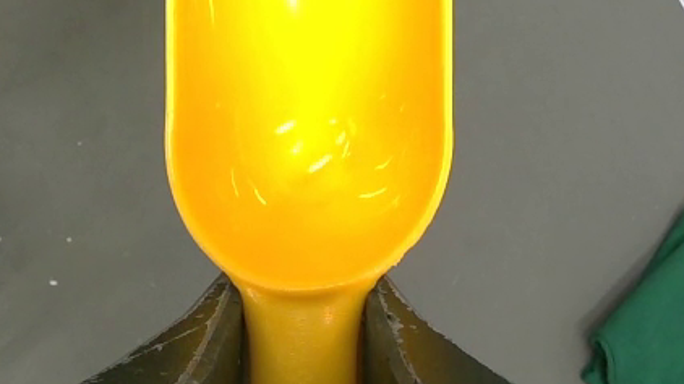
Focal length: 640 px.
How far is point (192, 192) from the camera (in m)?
0.13
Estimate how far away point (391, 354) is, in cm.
9.4
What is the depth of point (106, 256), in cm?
30.0
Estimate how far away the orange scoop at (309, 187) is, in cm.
12.5
